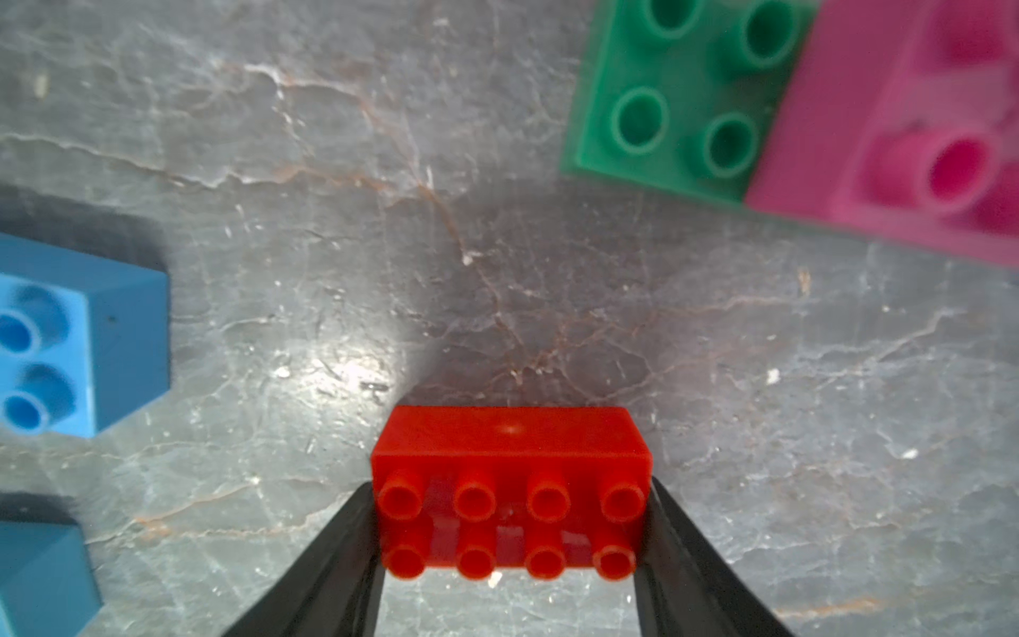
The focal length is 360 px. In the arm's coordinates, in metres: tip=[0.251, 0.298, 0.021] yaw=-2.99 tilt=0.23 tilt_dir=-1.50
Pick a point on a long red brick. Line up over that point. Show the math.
Long red brick: pixel (510, 485)
Going straight down, the gripper lands at: (521, 515)
Gap right in the picture ≈ -0.004 m
Gap up in the picture ≈ 0.016 m
Picture right, in the arm's axes = (cos(yaw), sin(yaw)) = (cos(-2.99), sin(-2.99)) = (-0.989, -0.151)
Picture up, in the arm's axes = (-sin(yaw), cos(yaw)) = (0.151, -0.989)
Move = gap right × picture right + gap up × picture up = -0.004 × (-0.989, -0.151) + 0.016 × (0.151, -0.989) = (0.006, -0.015) m
Goal = tip + move = (0.251, 0.298) + (0.006, -0.015) = (0.257, 0.283) m
Distance to move = √(0.006² + (-0.015)²) = 0.016 m
Lined up before moving (within 0.02 m)? 0.016 < 0.02, so yes
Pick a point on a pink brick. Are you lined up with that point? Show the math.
Pink brick: pixel (904, 126)
Going straight down, the gripper lands at: (521, 515)
Gap right in the picture ≈ 0.046 m
Gap up in the picture ≈ 0.082 m
Picture right, in the arm's axes = (cos(yaw), sin(yaw)) = (cos(-2.99), sin(-2.99)) = (-0.989, -0.151)
Picture up, in the arm's axes = (-sin(yaw), cos(yaw)) = (0.151, -0.989)
Move = gap right × picture right + gap up × picture up = 0.046 × (-0.989, -0.151) + 0.082 × (0.151, -0.989) = (-0.033, -0.088) m
Goal = tip + move = (0.251, 0.298) + (-0.033, -0.088) = (0.218, 0.210) m
Distance to move = √((-0.033)² + (-0.088)²) = 0.094 m
Lined up (within 0.02 m)? 0.094 ≥ 0.02, so no
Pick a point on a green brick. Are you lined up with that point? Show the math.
Green brick: pixel (679, 93)
Going straight down, the gripper lands at: (521, 515)
Gap right in the picture ≈ 0.025 m
Gap up in the picture ≈ 0.090 m
Picture right, in the arm's axes = (cos(yaw), sin(yaw)) = (cos(-2.99), sin(-2.99)) = (-0.989, -0.151)
Picture up, in the arm's axes = (-sin(yaw), cos(yaw)) = (0.151, -0.989)
Move = gap right × picture right + gap up × picture up = 0.025 × (-0.989, -0.151) + 0.090 × (0.151, -0.989) = (-0.011, -0.093) m
Goal = tip + move = (0.251, 0.298) + (-0.011, -0.093) = (0.240, 0.205) m
Distance to move = √((-0.011)² + (-0.093)²) = 0.094 m
Lined up (within 0.02 m)? 0.094 ≥ 0.02, so no
